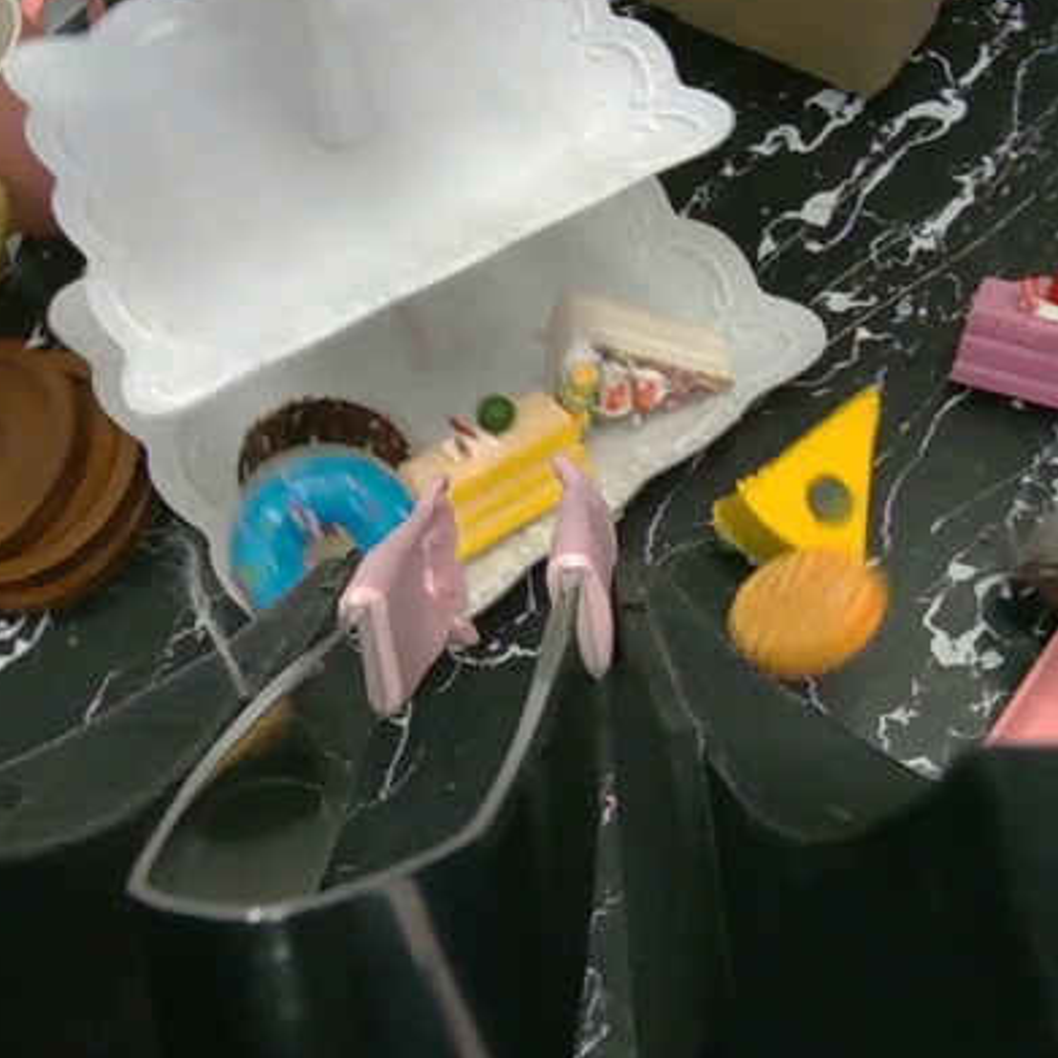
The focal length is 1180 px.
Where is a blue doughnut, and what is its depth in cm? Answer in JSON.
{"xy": [323, 491], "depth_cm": 41.2}
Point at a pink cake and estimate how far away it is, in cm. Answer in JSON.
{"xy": [1053, 355], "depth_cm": 42.4}
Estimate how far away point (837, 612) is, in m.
0.393
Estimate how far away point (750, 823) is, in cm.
6.3
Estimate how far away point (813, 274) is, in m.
0.497
